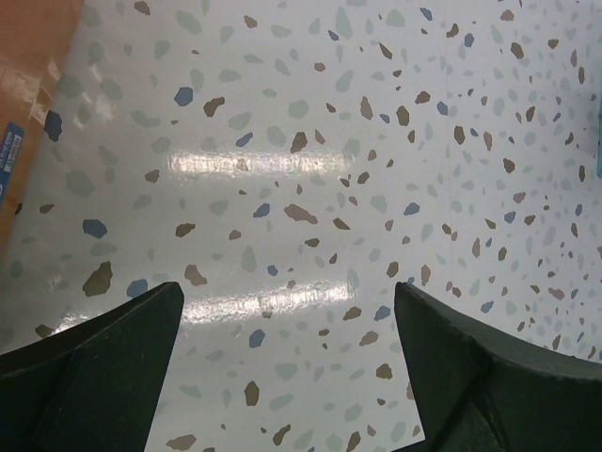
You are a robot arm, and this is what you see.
* **the surface at [301, 390] camera range:** 31.5 cm
* **depth of the surface at [507, 219]:** 40.4 cm
* **the surface at [419, 379] range from camera:** 11.7 cm
* **d_depth(the surface at [336, 101], the surface at [164, 250]):** 5.0 cm
* **the surface at [258, 93] depth value:** 29.3 cm
